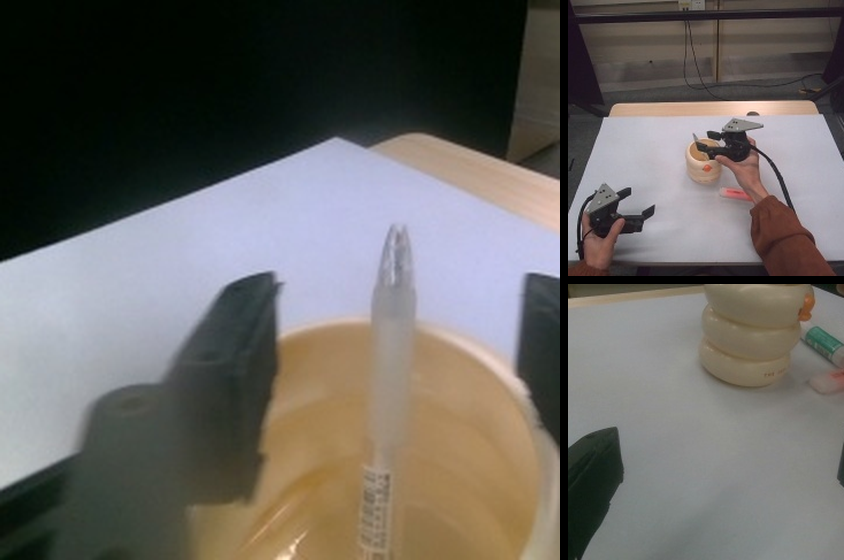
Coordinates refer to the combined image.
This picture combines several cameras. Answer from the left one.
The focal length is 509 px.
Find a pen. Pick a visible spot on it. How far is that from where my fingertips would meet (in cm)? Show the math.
Where the fingertips would meet: pixel (394, 309), depth ≈ 11.2 cm
Pen: pixel (391, 351), depth ≈ 13.4 cm
Forward = object depth − fingertip depth = 13.4 − 11.2 = 2.2 cm
Right of the fingertips ≈ 0.1 cm
Down from the fingertips ≈ 1.2 cm
Total distance = √(forward² + right² + down²) = √(2.2² + 0.1² + 1.2²) = 2.5 cm
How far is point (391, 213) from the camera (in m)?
0.38
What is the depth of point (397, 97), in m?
1.00
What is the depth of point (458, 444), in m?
0.15
